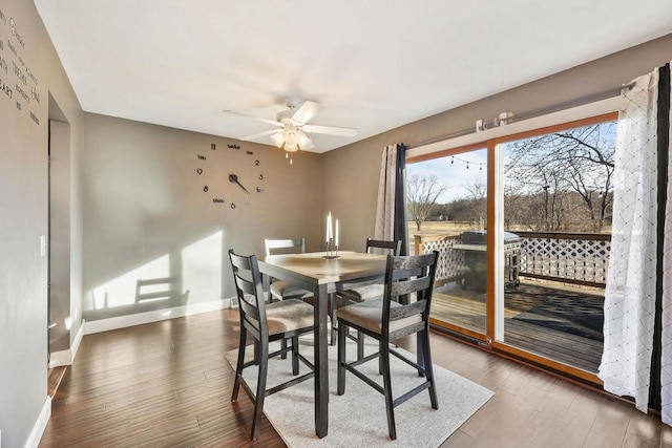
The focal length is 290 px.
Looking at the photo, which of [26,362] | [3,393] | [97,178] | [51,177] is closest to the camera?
[3,393]

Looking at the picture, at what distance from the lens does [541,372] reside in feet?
7.95

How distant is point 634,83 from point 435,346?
8.54 feet

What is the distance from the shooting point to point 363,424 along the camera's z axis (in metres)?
1.80

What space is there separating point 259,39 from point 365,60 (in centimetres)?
78

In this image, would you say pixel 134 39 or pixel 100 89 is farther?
pixel 100 89

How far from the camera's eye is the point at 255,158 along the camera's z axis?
14.4 feet

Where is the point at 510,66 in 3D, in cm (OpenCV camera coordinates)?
(138, -124, 229)

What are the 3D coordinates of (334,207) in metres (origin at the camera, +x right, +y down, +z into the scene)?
(-0.03, -0.28, 4.85)

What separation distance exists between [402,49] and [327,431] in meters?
2.54

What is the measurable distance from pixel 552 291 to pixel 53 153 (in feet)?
16.1

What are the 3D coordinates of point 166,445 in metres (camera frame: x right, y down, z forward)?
(-0.96, 1.25, 1.65)

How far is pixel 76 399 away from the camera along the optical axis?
6.77 feet

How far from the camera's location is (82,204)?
3168mm

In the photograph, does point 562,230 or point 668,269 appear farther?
point 562,230

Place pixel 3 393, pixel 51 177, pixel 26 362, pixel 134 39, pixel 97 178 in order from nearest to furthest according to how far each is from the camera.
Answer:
pixel 3 393 → pixel 26 362 → pixel 134 39 → pixel 51 177 → pixel 97 178

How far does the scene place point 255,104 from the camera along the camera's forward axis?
116 inches

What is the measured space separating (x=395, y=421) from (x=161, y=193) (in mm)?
3568

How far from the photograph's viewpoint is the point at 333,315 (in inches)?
111

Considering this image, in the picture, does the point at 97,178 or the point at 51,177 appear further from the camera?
the point at 97,178

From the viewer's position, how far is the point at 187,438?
1.71 meters

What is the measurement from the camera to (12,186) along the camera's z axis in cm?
139

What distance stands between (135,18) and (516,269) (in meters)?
3.74
